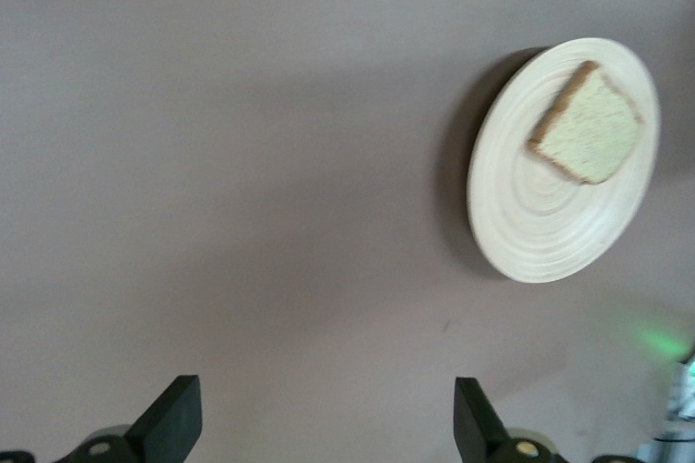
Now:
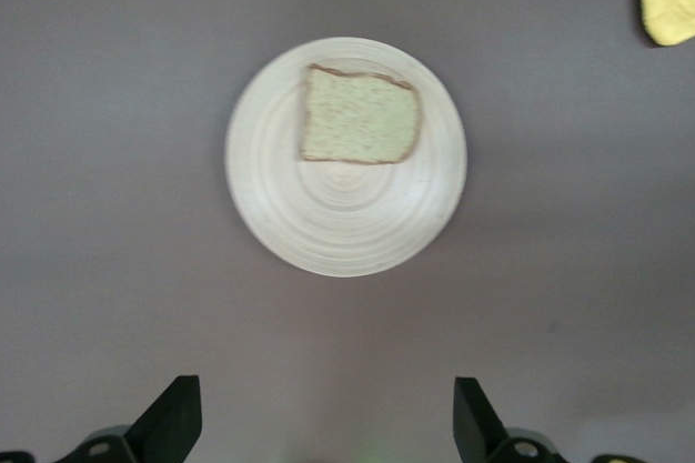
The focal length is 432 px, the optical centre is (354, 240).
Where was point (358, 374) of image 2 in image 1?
[231, 447]
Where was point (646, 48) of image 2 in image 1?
out of view
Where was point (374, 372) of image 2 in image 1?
[252, 437]
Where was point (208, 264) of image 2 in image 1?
out of view
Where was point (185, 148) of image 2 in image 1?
out of view
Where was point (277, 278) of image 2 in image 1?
[77, 364]
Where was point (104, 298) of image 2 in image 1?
out of view
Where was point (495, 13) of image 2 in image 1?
out of view
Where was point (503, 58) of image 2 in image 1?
[347, 6]
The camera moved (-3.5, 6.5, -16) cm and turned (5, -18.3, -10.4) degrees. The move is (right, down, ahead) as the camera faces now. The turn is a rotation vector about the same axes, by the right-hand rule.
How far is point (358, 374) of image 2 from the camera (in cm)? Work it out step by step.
Same point in image 1: (231, 447)
Lens distortion: small
Corrected for the turn = (231, 447) rotated by (-5, 18.3, 10.4) degrees = (331, 470)
Shift in y = 470 - 374 = 96 px
Pixels from centre = 470 - 240 = 230 px
Depth = (focal length · move down - pixels from centre · move ahead) / shift = (432 · 6.5 - 230 · (-16)) / 96 = (2808 - (-3680)) / 96 = 6488 / 96 = 67.6 cm
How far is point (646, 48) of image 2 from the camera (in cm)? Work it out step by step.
Same point in image 1: out of view, so can't triangulate
Depth by eye ≈ 56.1 cm
